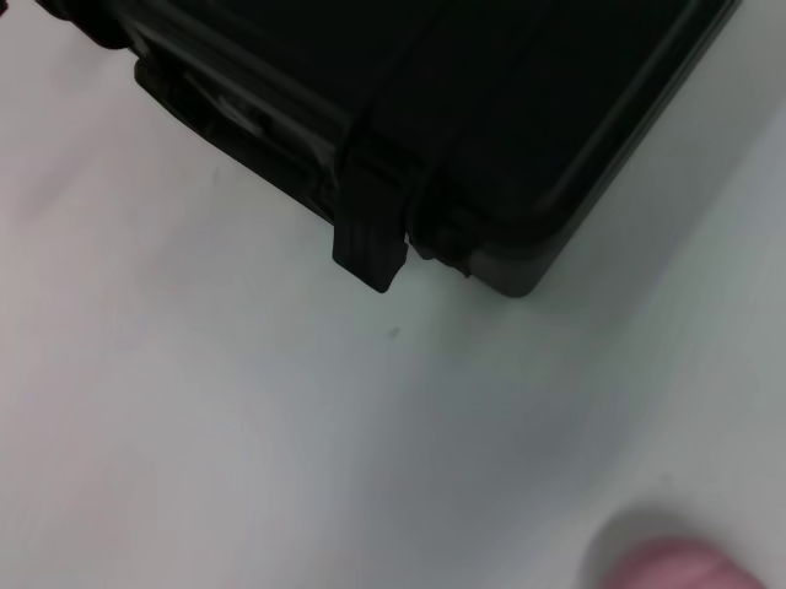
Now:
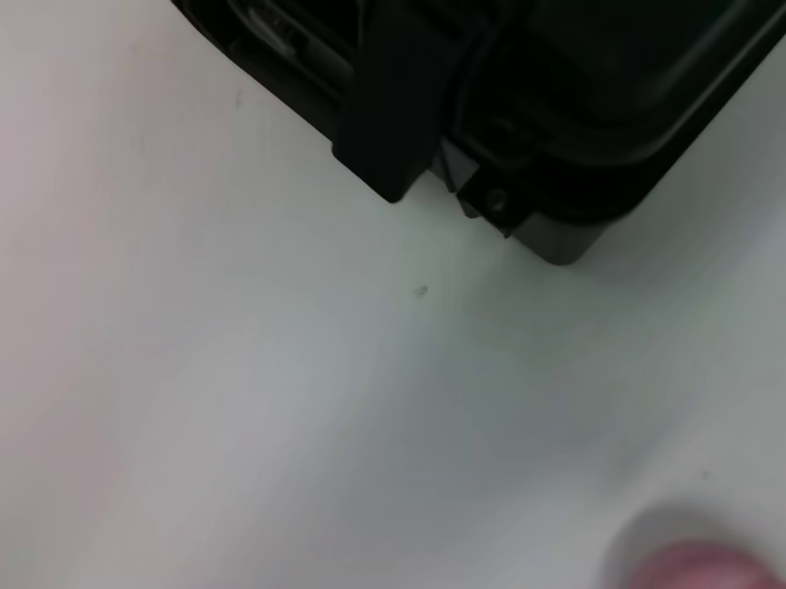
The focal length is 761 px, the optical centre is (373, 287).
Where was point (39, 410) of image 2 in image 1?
[51, 474]
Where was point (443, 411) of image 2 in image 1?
[424, 440]
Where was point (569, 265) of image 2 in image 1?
[524, 297]
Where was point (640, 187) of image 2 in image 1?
[562, 220]
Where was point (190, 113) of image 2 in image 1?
[174, 190]
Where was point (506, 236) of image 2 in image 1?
[467, 276]
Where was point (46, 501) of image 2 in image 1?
[61, 559]
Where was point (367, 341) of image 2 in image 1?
[349, 382]
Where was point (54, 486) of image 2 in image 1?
[69, 544]
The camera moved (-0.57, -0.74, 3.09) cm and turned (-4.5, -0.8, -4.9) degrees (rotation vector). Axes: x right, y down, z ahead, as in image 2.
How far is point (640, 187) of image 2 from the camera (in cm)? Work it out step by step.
Same point in image 1: (562, 220)
Lens distortion: small
With the camera's turn undone = (562, 220) rotated by (4.5, 0.8, 4.9) degrees = (583, 176)
Disparity in x = 583 − 640 = -57 px
Pixels from centre = 583 − 373 = 210 px
Depth = (focal length × move right − pixels from centre × move ahead) ÷ disparity = (761 × (-0.57) − 210 × 3.09) ÷ (-57) = (-433.77 − 648.9) ÷ (-57) = -1082.67 ÷ (-57) = 19.0 cm
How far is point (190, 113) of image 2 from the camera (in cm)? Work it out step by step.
Same point in image 1: (174, 190)
Lens distortion: small
With the camera's turn undone = (174, 190) rotated by (4.5, 0.8, 4.9) degrees = (194, 113)
Disparity in x = 194 − 190 = 4 px, too small to triangulate
Depth ≈ 32.9 cm
